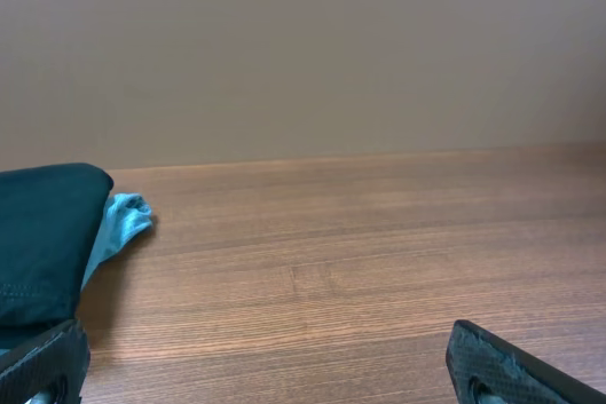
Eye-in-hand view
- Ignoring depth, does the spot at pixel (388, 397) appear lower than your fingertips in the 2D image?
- yes
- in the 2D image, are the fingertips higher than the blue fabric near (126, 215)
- no
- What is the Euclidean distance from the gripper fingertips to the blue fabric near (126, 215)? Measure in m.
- 0.354 metres
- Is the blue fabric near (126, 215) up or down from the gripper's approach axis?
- down
